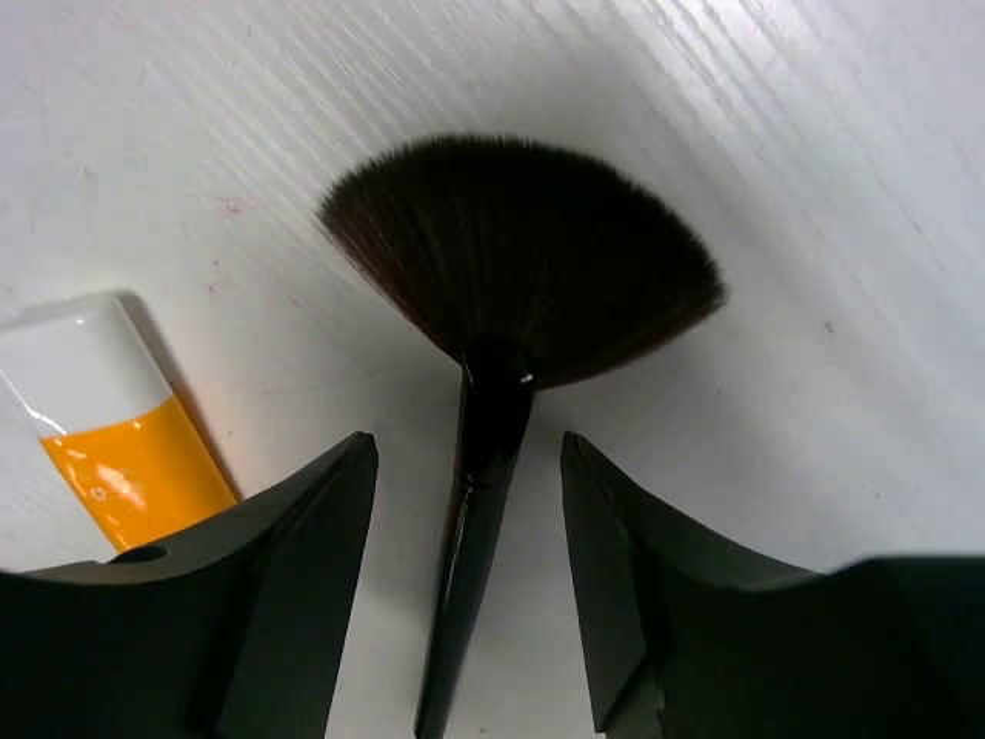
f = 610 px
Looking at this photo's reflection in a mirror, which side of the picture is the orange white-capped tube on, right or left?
right
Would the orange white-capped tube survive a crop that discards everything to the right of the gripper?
yes
